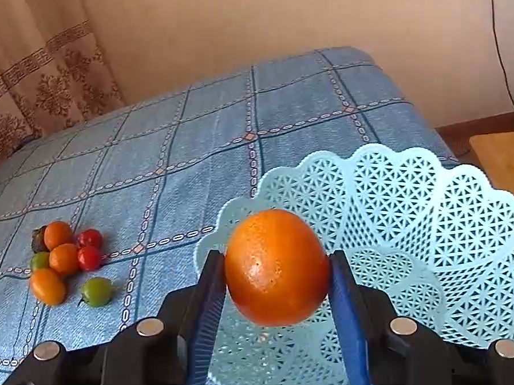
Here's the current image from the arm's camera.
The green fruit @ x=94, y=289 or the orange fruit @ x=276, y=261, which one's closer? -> The nearer one is the orange fruit.
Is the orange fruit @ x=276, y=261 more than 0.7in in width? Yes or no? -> yes
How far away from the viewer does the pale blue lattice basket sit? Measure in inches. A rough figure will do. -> Approximately 10in.
